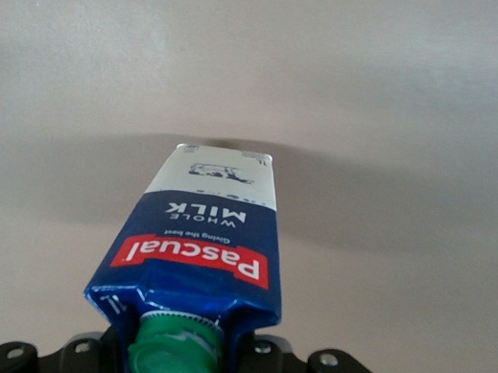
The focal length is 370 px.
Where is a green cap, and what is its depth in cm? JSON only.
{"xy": [175, 353], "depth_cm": 11.6}
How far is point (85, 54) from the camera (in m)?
0.327
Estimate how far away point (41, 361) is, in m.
0.115
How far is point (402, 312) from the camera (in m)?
0.379
